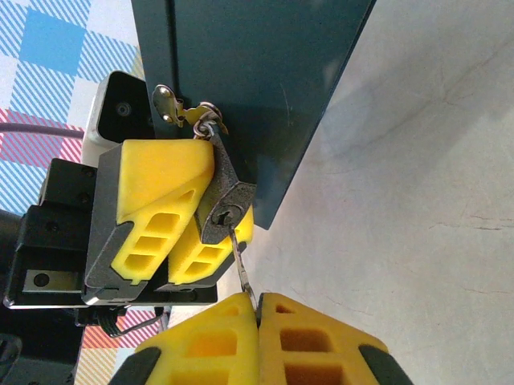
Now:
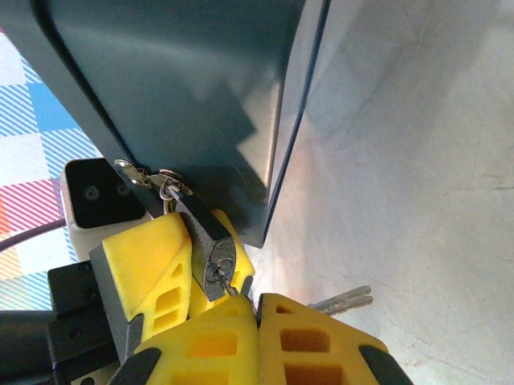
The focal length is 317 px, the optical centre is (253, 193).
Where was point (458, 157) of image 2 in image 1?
[452, 198]
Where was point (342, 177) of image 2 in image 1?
[329, 199]
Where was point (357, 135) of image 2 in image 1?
[359, 164]
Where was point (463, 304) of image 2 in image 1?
[417, 327]
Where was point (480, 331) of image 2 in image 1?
[426, 353]
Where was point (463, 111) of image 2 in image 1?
[468, 161]
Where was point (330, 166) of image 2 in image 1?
[320, 187]
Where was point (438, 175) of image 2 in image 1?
[428, 210]
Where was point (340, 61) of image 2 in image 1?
[365, 99]
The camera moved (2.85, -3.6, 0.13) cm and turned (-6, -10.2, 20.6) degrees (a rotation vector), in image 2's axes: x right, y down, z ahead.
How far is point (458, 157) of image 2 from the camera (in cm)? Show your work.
Same point in image 1: (452, 198)
Lens distortion: small
With the camera's turn undone = (452, 198) rotated by (6, 10.2, -20.6) degrees = (525, 71)
Disparity in y = 71 − 157 = -86 px
Pixels from centre = 71 − 193 = -122 px
Depth = (focal length × move down − pixels from centre × move ahead) ÷ disparity = (317 × (-3.6) − (-122) × 0.13) ÷ (-86) = (-1141.2 − (-15.86)) ÷ (-86) = -1125.34 ÷ (-86) = 13.1 cm
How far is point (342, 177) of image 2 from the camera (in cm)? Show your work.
Same point in image 1: (329, 199)
Lens distortion: small
With the camera's turn undone = (329, 199) rotated by (6, 10.2, -20.6) degrees = (383, 126)
Disparity in y = 126 − 177 = -51 px
Pixels from centre = 126 − 193 = -67 px
Depth = (focal length × move down − pixels from centre × move ahead) ÷ disparity = (317 × (-3.6) − (-67) × 0.13) ÷ (-51) = (-1141.2 − (-8.71)) ÷ (-51) = -1132.49 ÷ (-51) = 22.2 cm
